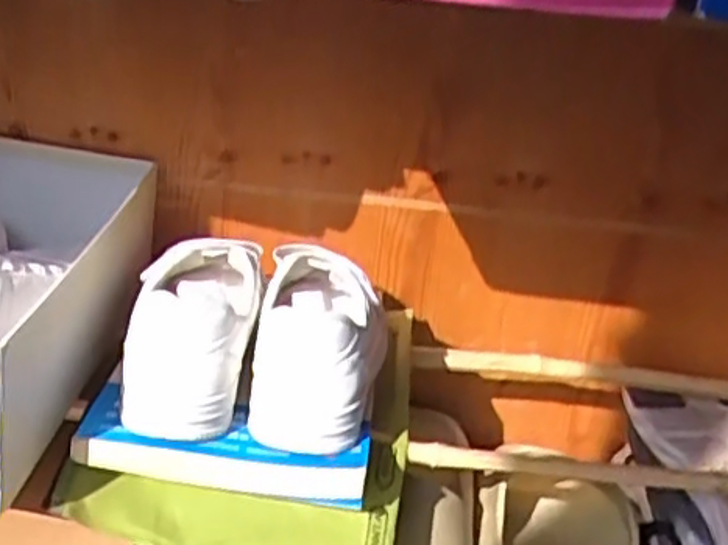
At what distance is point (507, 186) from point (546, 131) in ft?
0.166

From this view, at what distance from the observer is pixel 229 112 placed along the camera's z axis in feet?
1.859

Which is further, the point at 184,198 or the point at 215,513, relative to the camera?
the point at 184,198

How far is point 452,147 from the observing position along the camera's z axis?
2.145ft

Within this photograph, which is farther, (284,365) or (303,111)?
(303,111)

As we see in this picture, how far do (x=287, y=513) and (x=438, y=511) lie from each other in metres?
0.124

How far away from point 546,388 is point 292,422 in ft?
1.084

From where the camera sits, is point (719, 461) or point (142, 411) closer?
point (142, 411)

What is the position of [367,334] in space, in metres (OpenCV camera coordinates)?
(0.002, 0.035, 0.499)

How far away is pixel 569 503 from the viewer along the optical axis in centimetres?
69.0

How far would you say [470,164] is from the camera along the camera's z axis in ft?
2.184

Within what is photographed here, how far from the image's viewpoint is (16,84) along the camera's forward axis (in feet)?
1.810

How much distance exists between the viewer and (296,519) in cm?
50.4

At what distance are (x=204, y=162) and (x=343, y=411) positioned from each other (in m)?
0.238

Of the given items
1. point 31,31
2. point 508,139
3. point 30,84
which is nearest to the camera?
point 31,31

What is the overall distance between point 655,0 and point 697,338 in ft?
1.380

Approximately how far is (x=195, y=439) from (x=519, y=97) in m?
0.349

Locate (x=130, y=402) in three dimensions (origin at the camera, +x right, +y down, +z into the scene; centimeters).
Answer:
(-12.8, 7.1, 48.1)

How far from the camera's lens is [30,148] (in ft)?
2.009

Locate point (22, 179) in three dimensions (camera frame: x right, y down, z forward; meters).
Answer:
(-0.251, -0.068, 0.644)

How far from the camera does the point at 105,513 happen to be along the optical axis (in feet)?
1.614

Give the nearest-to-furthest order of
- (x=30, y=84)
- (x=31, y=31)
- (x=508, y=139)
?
(x=31, y=31) → (x=30, y=84) → (x=508, y=139)

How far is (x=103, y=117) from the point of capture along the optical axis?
0.579m
